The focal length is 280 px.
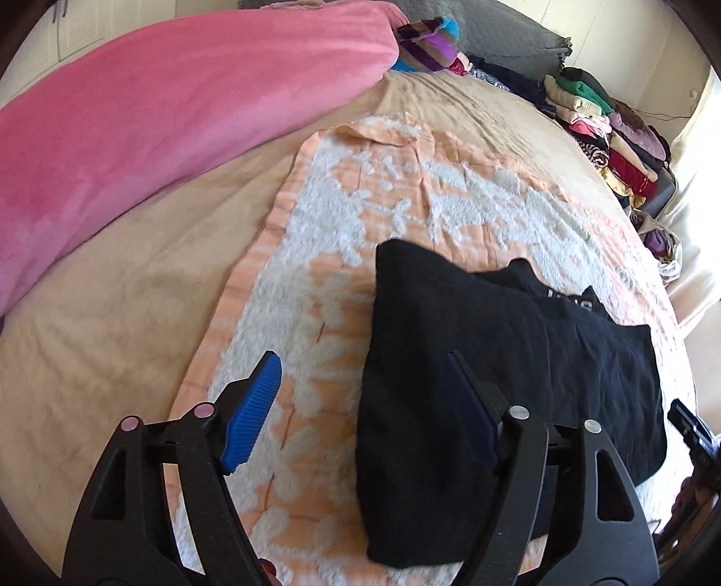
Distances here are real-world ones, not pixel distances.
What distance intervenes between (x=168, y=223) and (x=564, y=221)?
554 mm

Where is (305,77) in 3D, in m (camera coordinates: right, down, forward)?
(-0.076, -0.297, 0.305)

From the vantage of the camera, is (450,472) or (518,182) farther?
(518,182)

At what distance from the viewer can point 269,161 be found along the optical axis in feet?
0.963

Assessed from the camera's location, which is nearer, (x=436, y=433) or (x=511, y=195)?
(x=436, y=433)

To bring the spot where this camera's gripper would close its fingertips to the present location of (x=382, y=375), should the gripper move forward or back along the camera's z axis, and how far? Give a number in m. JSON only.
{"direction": "forward", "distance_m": 0.024}

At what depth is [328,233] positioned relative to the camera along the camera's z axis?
242 millimetres

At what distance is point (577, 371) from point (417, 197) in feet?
0.813

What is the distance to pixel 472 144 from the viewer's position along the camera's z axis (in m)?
0.446

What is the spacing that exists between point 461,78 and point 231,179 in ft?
3.958

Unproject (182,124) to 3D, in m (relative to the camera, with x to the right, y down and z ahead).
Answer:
(-0.181, -0.167, 0.205)

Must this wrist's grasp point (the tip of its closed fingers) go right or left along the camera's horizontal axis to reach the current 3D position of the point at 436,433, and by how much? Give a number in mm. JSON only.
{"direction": "right", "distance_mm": 44}

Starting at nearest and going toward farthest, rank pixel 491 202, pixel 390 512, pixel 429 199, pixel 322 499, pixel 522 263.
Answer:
pixel 390 512 < pixel 322 499 < pixel 522 263 < pixel 429 199 < pixel 491 202

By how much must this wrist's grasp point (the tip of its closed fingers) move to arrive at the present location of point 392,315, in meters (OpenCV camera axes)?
(0.020, -0.018, 0.036)

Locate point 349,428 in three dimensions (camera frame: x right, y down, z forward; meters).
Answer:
(-0.006, 0.089, 0.159)

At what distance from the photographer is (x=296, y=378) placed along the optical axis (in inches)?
6.63

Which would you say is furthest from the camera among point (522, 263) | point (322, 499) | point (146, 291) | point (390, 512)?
point (522, 263)

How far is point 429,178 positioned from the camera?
327 millimetres

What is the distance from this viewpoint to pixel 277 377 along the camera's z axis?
4.32 inches

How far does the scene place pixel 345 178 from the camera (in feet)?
0.961

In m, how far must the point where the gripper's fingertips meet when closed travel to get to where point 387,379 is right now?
0.033

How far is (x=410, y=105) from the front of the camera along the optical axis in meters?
0.498

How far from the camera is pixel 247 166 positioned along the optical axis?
0.935 feet

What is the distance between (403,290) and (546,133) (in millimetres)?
1101

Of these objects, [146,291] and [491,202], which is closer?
[146,291]

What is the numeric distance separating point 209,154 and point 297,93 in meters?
0.149

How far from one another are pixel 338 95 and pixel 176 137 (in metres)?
0.286
